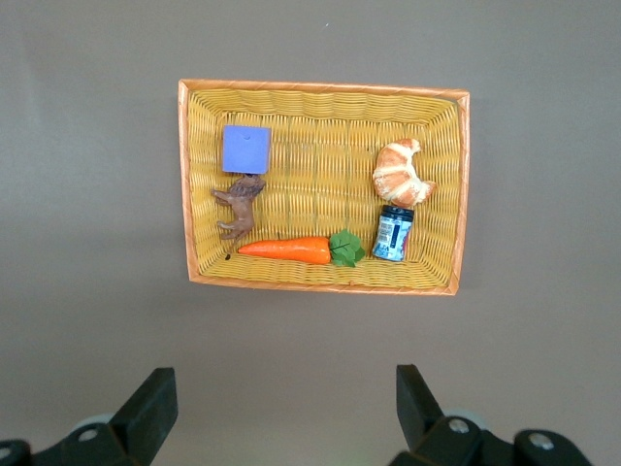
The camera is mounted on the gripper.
real distance the spot at pixel (576, 88) to the spot at pixel (573, 386): 48 cm
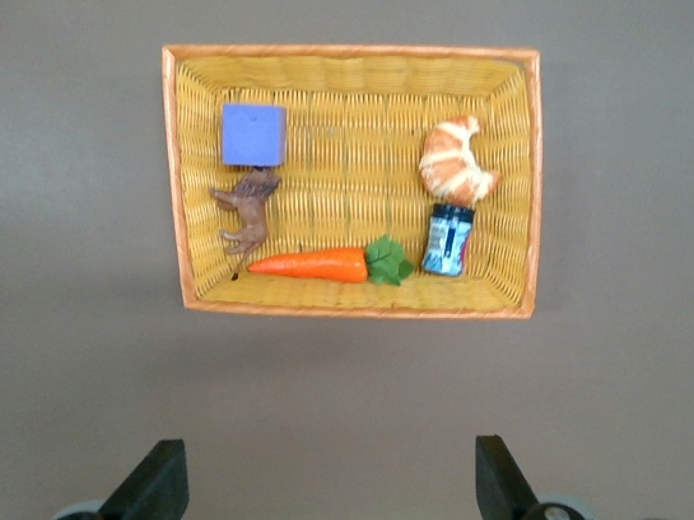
real distance the spot at pixel (568, 457) to the spot at pixel (604, 459): 5 cm
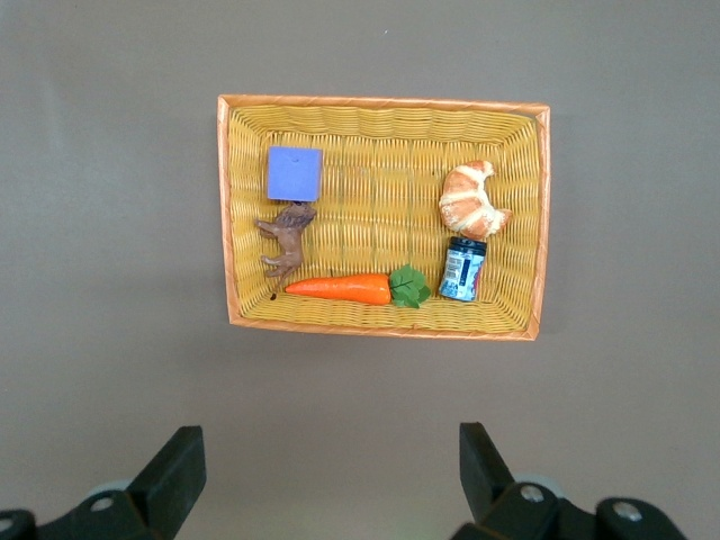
real distance the spot at pixel (208, 452) to the spot at pixel (512, 323): 48 cm
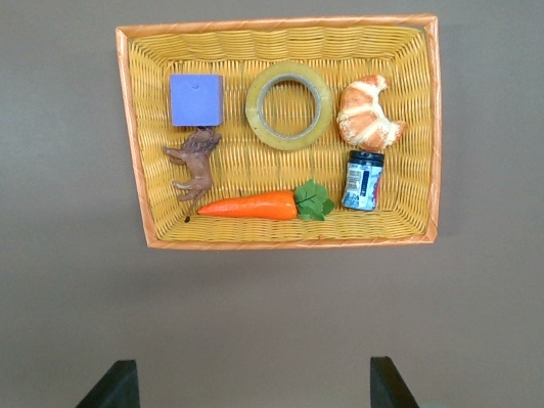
real distance the spot at pixel (357, 45) to the spot at pixel (146, 340): 54 cm
